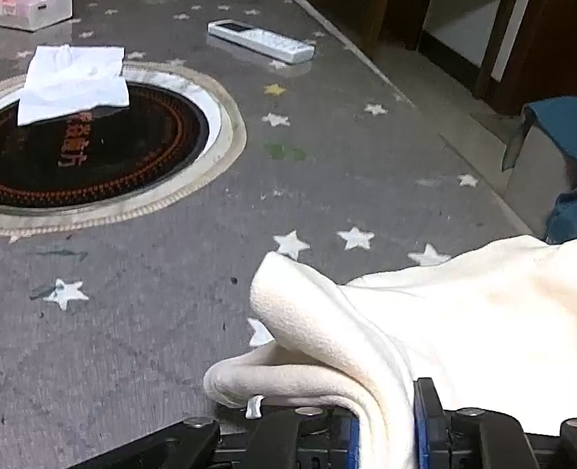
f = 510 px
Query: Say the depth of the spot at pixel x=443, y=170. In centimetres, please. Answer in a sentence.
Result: In this image, the depth of the spot at pixel x=443, y=170 is roughly 43.2 cm.
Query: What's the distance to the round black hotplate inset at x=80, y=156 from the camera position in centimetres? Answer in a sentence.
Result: From the lens, the round black hotplate inset at x=80, y=156 is about 39.5 cm away.
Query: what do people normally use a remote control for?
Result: it's for controlling a device like an air conditioner or tv from a distance.
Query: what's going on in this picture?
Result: a black gripper is holding a cream-coloured cloth over a grey surface with stars on it, with a round black panel, a white tissue or paper and a white remote further back.
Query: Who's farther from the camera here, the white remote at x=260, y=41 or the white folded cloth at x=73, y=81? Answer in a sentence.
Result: Between the white remote at x=260, y=41 and the white folded cloth at x=73, y=81, the one lying at greater depth is the white remote.
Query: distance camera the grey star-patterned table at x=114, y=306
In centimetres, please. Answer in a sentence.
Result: The camera is separated from the grey star-patterned table at x=114, y=306 by 27.1 cm.
